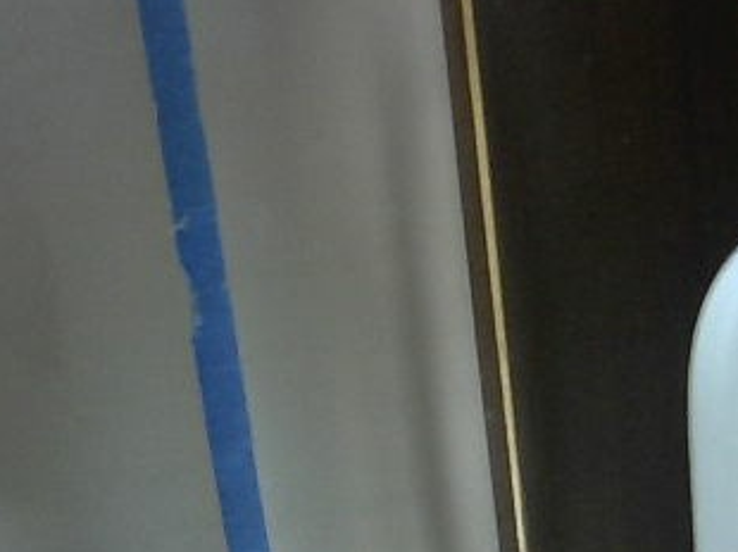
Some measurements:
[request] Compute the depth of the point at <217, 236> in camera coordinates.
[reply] 24.9cm
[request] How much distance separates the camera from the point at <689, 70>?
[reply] 19.5cm
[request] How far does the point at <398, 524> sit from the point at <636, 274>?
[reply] 9.1cm
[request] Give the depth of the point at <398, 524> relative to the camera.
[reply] 26.9cm
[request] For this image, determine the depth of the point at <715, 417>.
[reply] 12.2cm
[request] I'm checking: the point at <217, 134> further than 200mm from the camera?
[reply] yes
